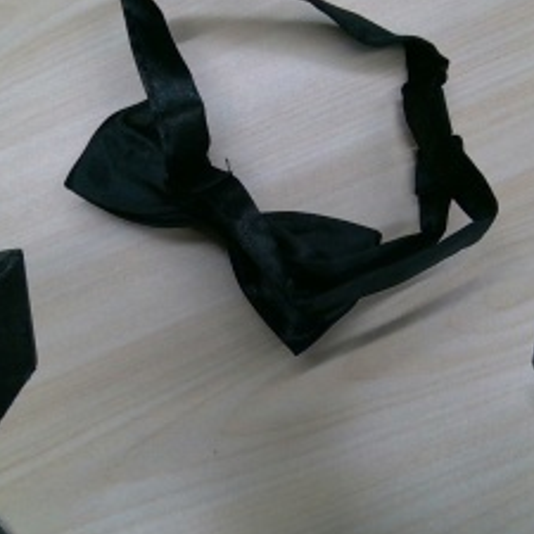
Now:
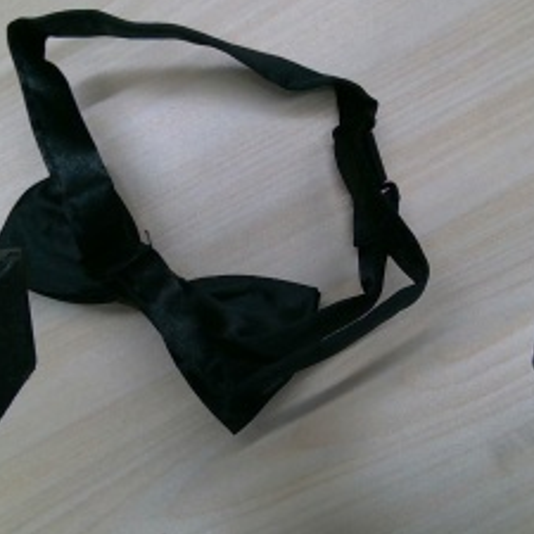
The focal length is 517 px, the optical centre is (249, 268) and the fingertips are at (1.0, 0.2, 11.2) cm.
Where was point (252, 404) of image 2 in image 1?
[314, 329]
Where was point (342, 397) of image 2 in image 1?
[394, 334]
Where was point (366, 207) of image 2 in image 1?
[434, 155]
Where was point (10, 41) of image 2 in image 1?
out of view
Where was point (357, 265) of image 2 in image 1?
[417, 212]
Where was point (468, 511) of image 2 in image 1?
[505, 448]
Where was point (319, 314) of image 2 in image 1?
[382, 248]
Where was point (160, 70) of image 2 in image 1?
[238, 18]
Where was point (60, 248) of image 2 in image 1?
[140, 172]
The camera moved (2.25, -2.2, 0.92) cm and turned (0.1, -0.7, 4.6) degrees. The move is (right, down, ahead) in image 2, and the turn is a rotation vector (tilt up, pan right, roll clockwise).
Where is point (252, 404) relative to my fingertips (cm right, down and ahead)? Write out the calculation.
Match in image 1: (314, 329)
Lens distortion: small
Corrected for the turn = (314, 329) rotated by (-0.1, 0.7, -4.6) degrees = (325, 324)
Disparity in y = 324 - 404 = -80 px
Pixels from centre = 324 - 268 = 56 px
Depth = (focal length · move down - pixels from centre · move ahead) / disparity = (517 · (-2.2) - 56 · 0.92) / (-80) = (-1137.4 - 51.52) / (-80) = -1188.92 / (-80) = 14.9 cm
Right of the camera = (x - centre x) · depth / focal length = (252 - 249) · 14.9 / 517 = 0.1 cm
Down from the camera = (y - centre y) · depth / focal length = (404 - 268) · 14.9 / 517 = 3.9 cm
From the fingertips = (right, down, depth) - fingertips = (0.1, 3.9, 14.9) - (1.0, 0.2, 11.2) = (-0.9, 3.7, 3.7) cm
Between the fingers? no
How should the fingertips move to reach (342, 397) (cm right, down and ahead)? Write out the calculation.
Match in image 1: (394, 334)
Lens distortion: small
Corrected for the turn = (394, 334) rotated by (-0.1, 0.7, -4.6) degrees = (406, 323)
Disparity in y = 323 - 397 = -74 px
Pixels from centre = 323 - 268 = 55 px
Depth = (focal length · move down - pixels from centre · move ahead) / disparity = (517 · (-2.2) - 55 · 0.92) / (-74) = (-1137.4 - 50.6) / (-74) = -1188 / (-74) = 16.1 cm
Right of the camera = (x - centre x) · depth / focal length = (342 - 249) · 16.1 / 517 = 2.9 cm
Down from the camera = (y - centre y) · depth / focal length = (397 - 268) · 16.1 / 517 = 4.0 cm
From the fingertips = (right, down, depth) - fingertips = (2.9, 4.0, 16.1) - (1.0, 0.2, 11.2) = (1.9, 3.8, 4.9) cm
Between the fingers? no
